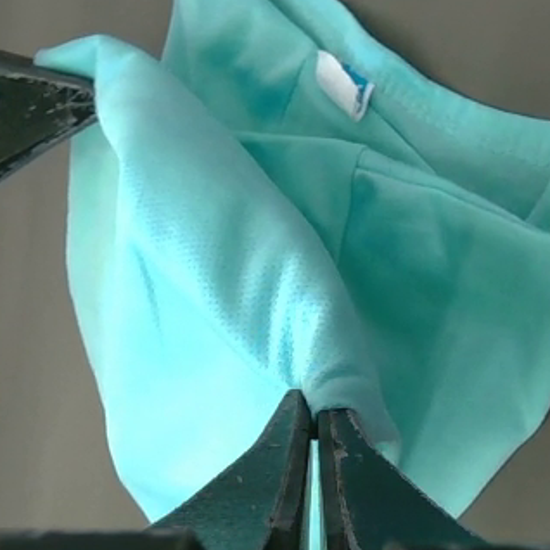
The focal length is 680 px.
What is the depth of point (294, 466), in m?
0.10
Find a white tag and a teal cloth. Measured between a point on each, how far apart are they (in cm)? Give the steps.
White tag: at (346, 89), depth ≈ 22.9 cm
Teal cloth: at (415, 263), depth ≈ 21.3 cm
Gap in the image plane ≈ 6.4 cm
Depth gap = 22.9 - 21.3 = 1.6 cm
Distance = √(gap in the image plane² + depth gap²) = √(6.4² + 1.6²) = 6.6 cm
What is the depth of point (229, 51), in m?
0.26
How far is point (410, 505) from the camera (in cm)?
8.5
